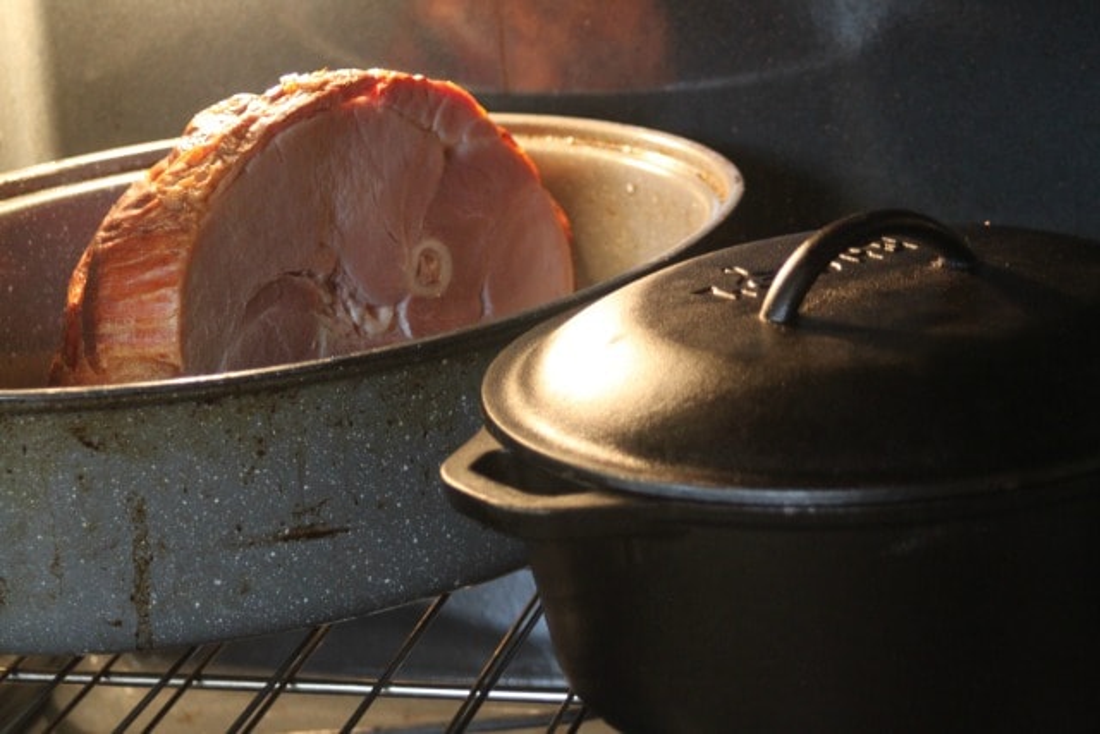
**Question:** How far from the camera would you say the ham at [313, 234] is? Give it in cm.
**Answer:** That's 104.9 cm.

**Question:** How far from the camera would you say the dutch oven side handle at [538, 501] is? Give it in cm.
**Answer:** That's 75.2 cm.

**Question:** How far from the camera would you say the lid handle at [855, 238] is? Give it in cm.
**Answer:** That's 77.9 cm.

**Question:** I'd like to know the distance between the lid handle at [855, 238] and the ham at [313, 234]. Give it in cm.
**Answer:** 33.5 cm

